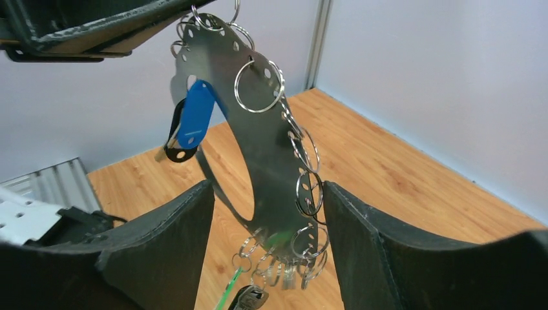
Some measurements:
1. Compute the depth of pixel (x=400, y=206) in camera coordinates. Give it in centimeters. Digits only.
58.8
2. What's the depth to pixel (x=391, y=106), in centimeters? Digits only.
77.8
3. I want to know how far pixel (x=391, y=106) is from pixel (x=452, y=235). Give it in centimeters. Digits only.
37.6
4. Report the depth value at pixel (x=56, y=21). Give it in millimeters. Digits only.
119
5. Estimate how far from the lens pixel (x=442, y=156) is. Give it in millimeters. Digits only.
712
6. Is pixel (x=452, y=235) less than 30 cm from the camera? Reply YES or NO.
NO
